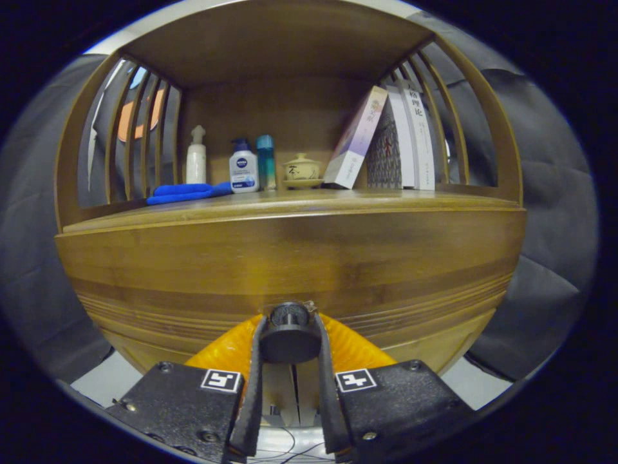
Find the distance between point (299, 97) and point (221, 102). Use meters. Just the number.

0.196

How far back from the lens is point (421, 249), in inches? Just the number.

5.4

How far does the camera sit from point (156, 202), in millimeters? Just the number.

281

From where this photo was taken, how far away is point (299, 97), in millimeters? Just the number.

401

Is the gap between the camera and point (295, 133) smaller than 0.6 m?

Yes.

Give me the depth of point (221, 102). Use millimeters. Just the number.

382

